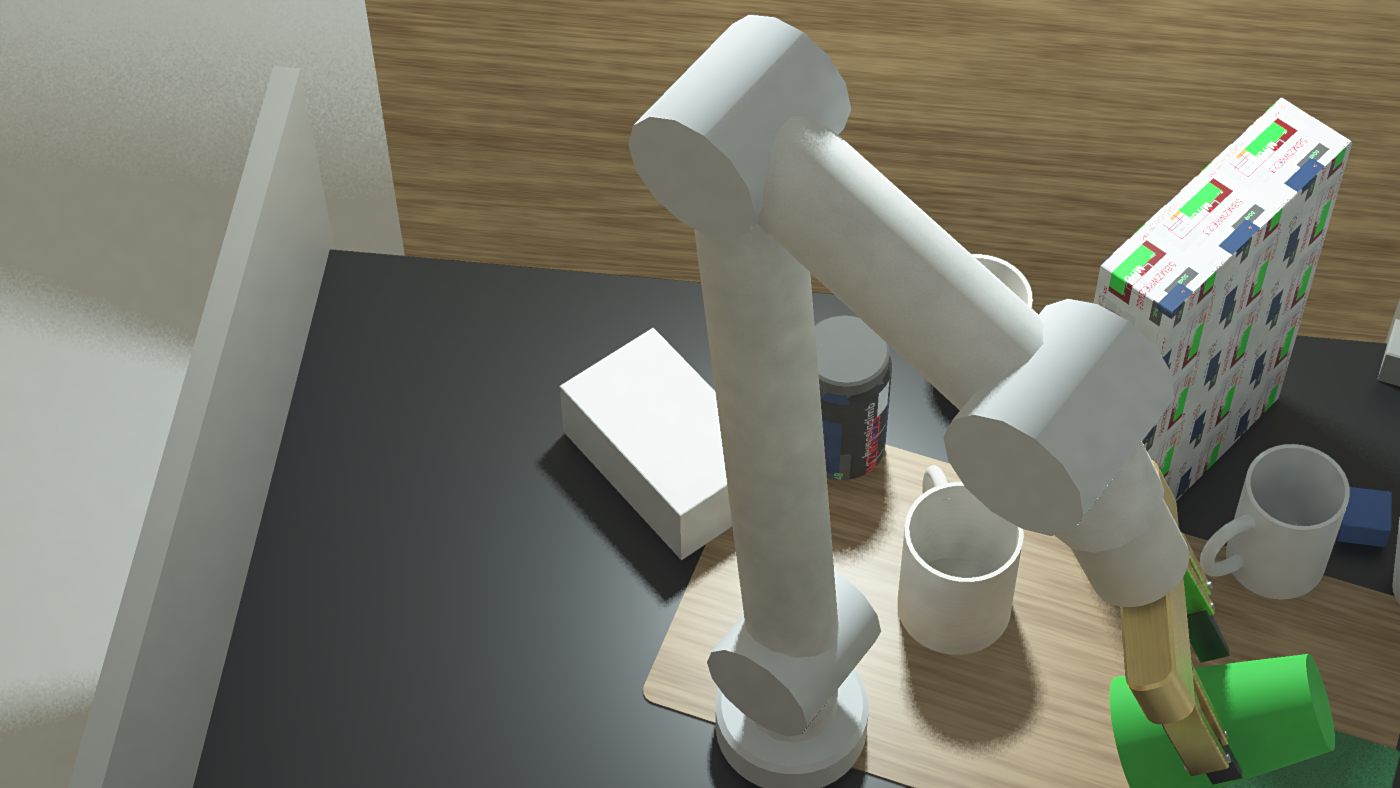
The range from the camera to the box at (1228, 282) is 1.7 metres.
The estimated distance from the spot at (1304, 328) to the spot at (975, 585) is 0.8 metres.
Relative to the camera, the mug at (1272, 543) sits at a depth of 1.8 metres.
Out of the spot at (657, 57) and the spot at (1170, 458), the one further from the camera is the spot at (657, 57).
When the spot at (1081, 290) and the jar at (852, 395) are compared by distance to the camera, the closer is the jar at (852, 395).
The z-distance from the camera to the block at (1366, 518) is 1.9 metres.
